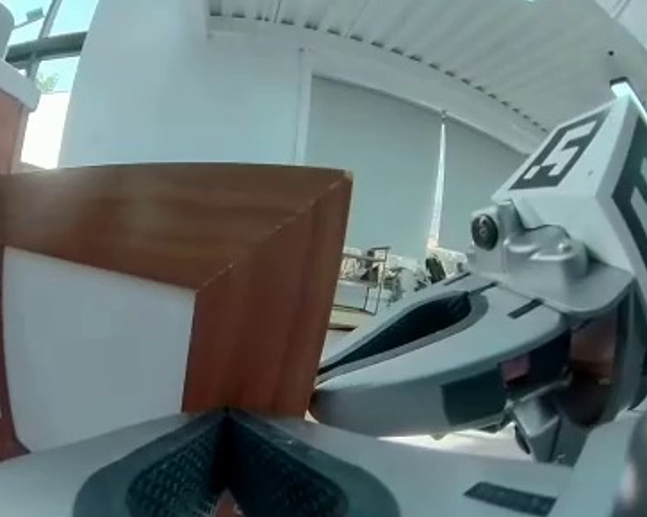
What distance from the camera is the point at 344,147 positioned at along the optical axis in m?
3.112

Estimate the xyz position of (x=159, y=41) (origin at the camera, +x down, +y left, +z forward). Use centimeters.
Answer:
(-243.8, 153.6, 212.6)

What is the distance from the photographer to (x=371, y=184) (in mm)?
3272

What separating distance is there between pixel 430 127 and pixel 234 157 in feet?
8.601

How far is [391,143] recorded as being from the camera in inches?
131.68

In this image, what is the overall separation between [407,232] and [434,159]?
105.9 centimetres

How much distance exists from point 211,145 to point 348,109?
5.479ft

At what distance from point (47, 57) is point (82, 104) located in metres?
1.380

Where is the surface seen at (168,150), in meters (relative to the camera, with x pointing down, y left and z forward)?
(-1.124, 1.458, 2.278)

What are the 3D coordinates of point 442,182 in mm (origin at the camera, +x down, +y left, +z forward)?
(-983, -1600, 3656)

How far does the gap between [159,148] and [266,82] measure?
4.385ft

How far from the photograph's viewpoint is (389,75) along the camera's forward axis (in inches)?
121.42

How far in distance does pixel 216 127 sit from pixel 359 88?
5.963 ft

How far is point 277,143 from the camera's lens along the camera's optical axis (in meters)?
2.697

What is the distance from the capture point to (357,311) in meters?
2.965

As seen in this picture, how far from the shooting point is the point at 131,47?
2015 millimetres

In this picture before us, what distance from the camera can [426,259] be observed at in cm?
336.3

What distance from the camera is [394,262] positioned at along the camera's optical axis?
346.2 cm
